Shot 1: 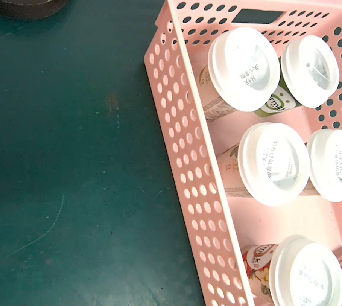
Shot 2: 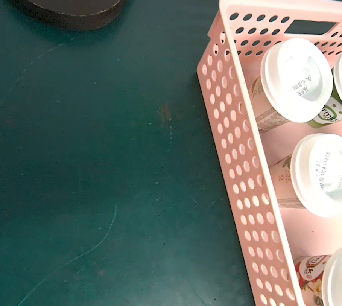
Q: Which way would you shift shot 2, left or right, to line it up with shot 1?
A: left
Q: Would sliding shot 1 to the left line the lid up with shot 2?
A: no
